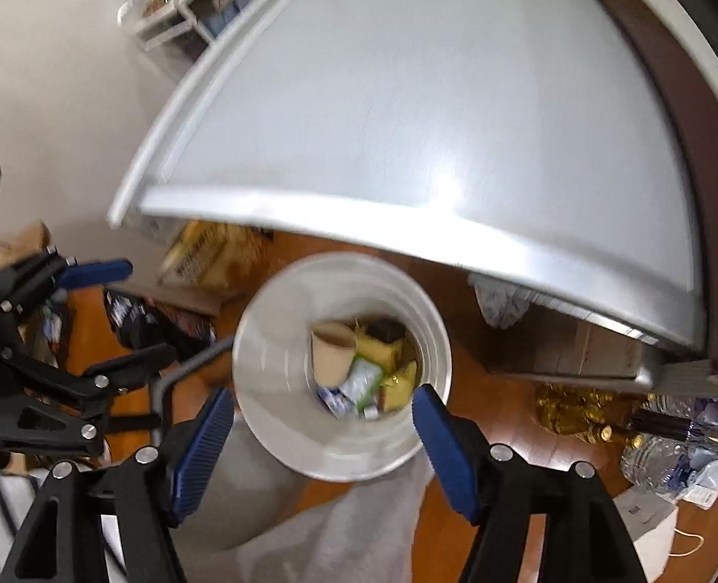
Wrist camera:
Measured from the camera, the surface at (428, 156) is 149 mm away.
The Euclidean distance from the surface at (366, 146) to the surface at (387, 109) measures 31 mm.
From the lens, the surface at (366, 146) is about 159 mm away.
The camera sees the surface at (387, 109) at a depth of 163 mm.
The estimated distance from the surface at (428, 156) to the surface at (465, 147) is 21 mm.
The camera is separated from the surface at (465, 147) by 145 mm.
